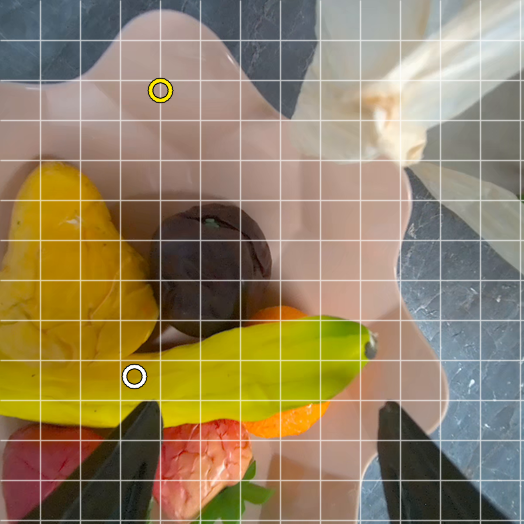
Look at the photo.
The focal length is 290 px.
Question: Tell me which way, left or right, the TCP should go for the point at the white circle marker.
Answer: left

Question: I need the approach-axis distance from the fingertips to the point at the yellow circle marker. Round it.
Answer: approximately 7 cm

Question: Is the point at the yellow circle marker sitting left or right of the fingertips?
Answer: left

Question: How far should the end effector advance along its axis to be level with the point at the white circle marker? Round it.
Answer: approximately 3 cm

